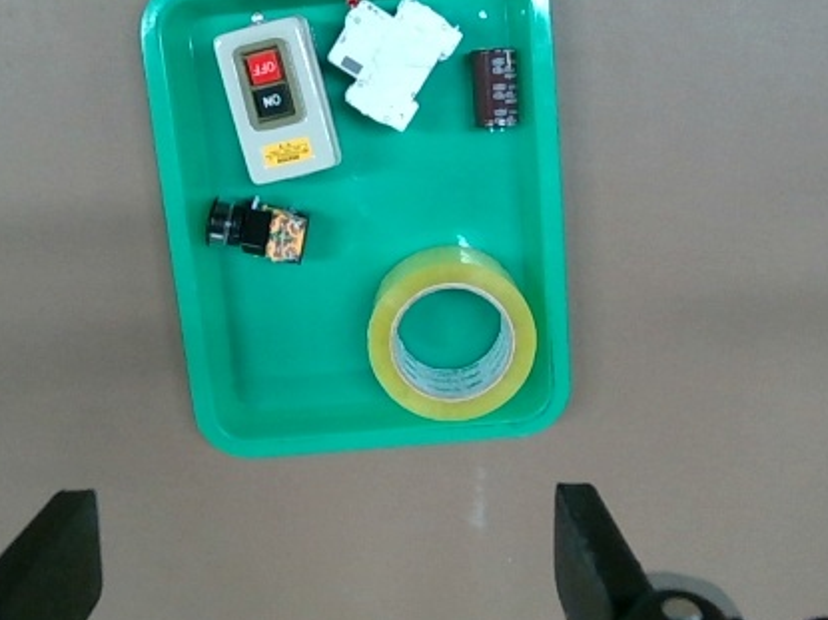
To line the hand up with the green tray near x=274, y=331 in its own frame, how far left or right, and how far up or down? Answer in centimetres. The gripper should go 6.6 centimetres left and 6.1 centimetres down.
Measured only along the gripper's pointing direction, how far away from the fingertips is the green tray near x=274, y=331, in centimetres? 39.2 centimetres forward.
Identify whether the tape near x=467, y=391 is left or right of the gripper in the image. It's right for the tape near x=467, y=391.
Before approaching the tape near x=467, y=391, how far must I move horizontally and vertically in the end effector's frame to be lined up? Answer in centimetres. The sideways and vertical offset from the gripper's axis to the tape near x=467, y=391 is 7.0 centimetres right and 9.3 centimetres down.
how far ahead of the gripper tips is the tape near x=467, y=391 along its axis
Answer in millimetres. Looks like 354 millimetres.
